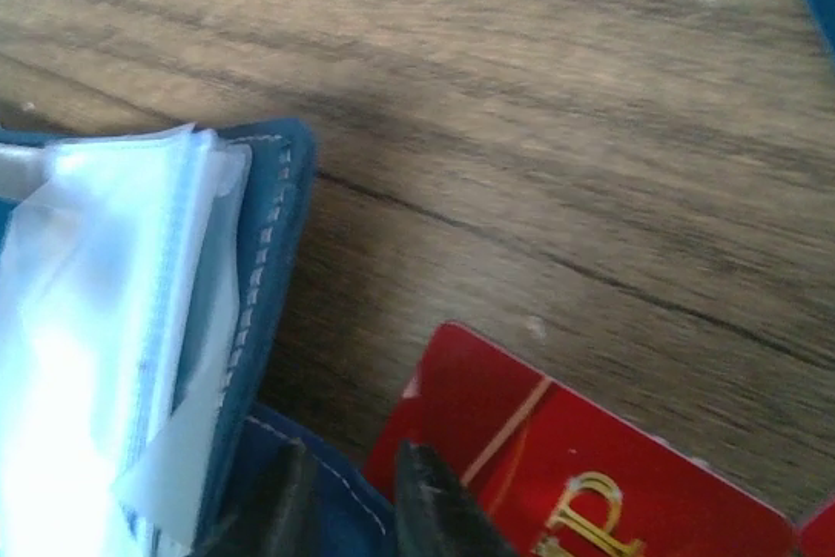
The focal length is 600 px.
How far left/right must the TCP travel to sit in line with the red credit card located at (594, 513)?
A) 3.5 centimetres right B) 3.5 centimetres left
A) 3.5 centimetres right
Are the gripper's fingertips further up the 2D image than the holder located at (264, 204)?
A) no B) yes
A) no
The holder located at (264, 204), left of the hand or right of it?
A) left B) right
A) left
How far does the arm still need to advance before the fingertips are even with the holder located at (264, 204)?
1.6 centimetres
